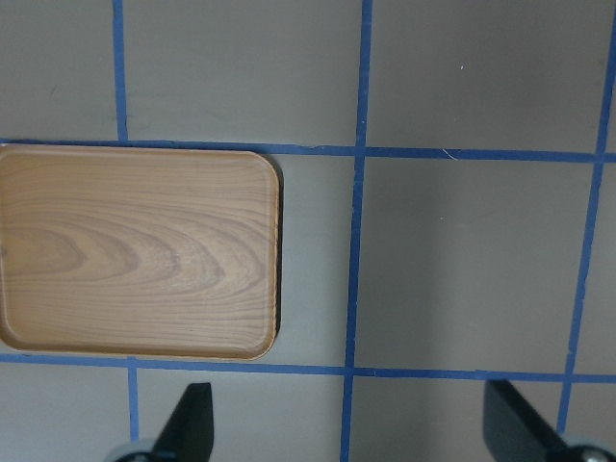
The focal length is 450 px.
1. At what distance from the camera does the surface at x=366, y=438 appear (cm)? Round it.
51
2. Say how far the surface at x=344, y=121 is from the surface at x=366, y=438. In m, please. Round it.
0.35
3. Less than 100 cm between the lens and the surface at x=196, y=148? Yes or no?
yes
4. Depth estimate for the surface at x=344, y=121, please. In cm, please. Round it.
45
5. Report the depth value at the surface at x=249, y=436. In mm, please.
510
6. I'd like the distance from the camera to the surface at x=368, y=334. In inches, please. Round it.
19
